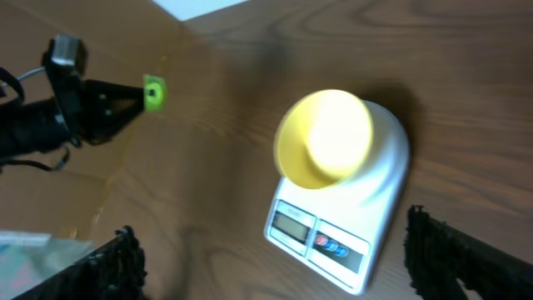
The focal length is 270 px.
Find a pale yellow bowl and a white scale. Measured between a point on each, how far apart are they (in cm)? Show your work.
Pale yellow bowl: pixel (322, 142), depth ≈ 34.8 cm
White scale: pixel (328, 222), depth ≈ 33.2 cm
Gap in the image plane ≈ 9.8 cm
Depth gap = 34.8 − 33.2 = 1.6 cm
Total distance = √(gap in the image plane² + depth gap²) = √(9.8² + 1.6²) = 9.9 cm
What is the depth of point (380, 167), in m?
0.295
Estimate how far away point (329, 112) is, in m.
0.340
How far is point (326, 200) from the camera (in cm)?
33.6
